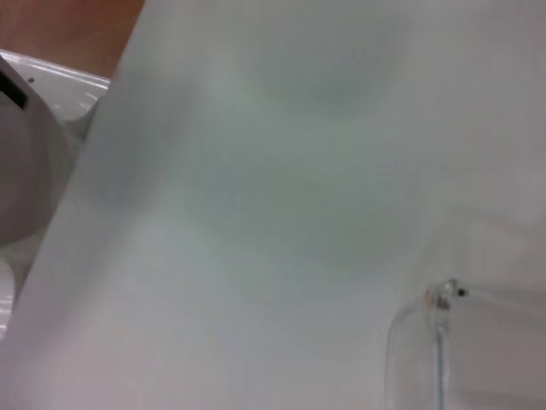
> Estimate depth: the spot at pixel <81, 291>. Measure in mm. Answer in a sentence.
The depth is 214 millimetres.
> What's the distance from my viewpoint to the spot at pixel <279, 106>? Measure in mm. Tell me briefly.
Roughly 235 millimetres from the viewpoint.
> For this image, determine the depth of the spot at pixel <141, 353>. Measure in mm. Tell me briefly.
210 millimetres.
